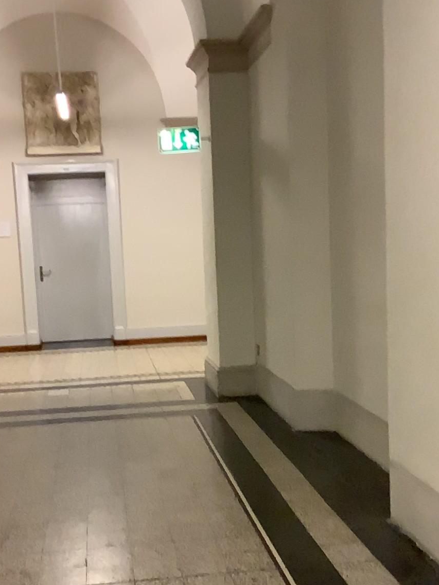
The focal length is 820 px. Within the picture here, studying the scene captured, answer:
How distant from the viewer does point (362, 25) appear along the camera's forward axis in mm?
4844

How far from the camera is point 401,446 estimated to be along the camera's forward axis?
3.88 metres

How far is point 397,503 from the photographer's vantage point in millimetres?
3828

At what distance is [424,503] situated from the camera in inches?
143

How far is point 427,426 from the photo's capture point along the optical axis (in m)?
3.60

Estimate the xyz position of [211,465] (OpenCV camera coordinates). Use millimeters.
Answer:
(-44, 1029, 4862)

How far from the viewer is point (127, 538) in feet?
12.3

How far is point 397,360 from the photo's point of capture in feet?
12.6

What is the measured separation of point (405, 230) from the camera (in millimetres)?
3725

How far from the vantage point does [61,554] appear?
357 centimetres

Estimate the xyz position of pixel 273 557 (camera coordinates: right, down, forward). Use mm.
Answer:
(233, 1137, 3494)
